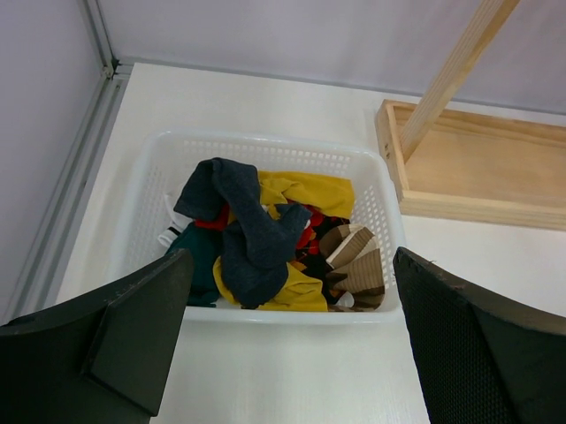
- Sideways adjustment for the white basket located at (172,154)?
- Left: 16.9 cm.
- How far is the white basket beyond where the jaws currently end, along the gripper axis?
- 29.8 cm.
